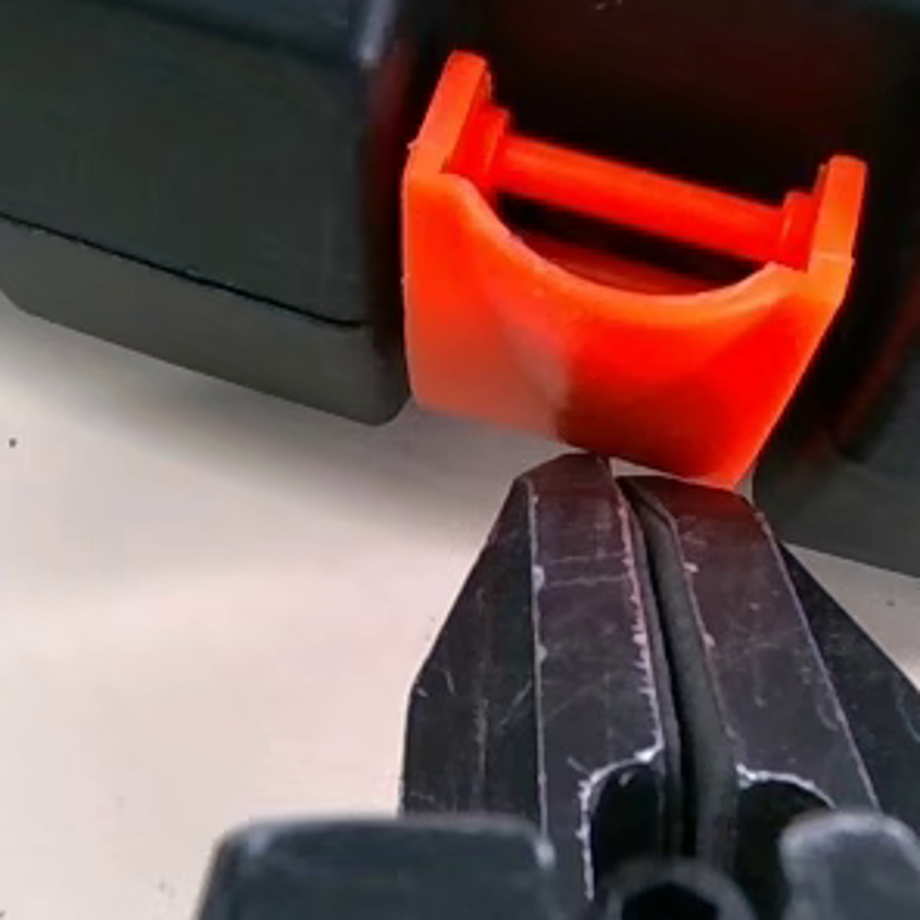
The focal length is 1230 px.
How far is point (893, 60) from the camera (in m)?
0.064
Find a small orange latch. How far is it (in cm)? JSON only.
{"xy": [579, 340], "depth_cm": 7.3}
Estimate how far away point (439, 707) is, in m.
0.067
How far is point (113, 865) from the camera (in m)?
0.104
